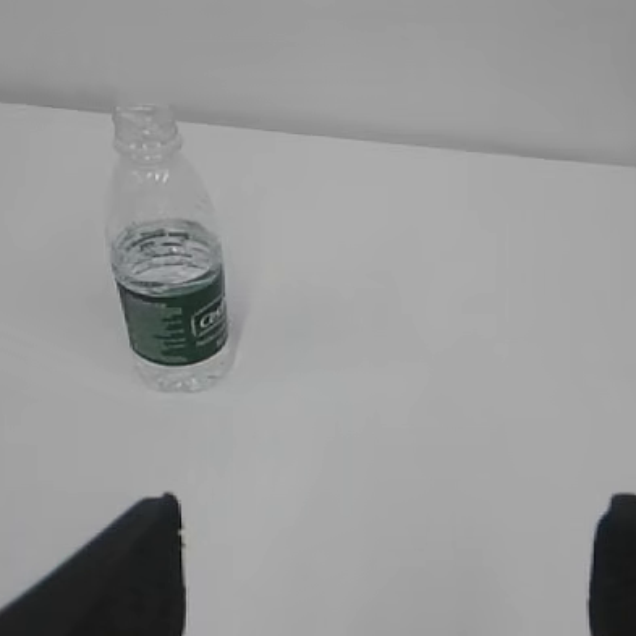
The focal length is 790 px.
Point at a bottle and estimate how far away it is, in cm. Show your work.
Position in the image: (164, 243)
Endpoints: (110, 257), (217, 239)
Span in the image = √((217 − 110)² + (257 − 239)²) = 109 px
True span ≈ 5.7 cm
Distance from the camera = focal length × true span ÷ span in the image = 790 × 5.7 ÷ 109 = 41.3 cm
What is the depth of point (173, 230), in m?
0.421
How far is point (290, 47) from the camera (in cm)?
66.9
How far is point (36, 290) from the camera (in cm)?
53.8
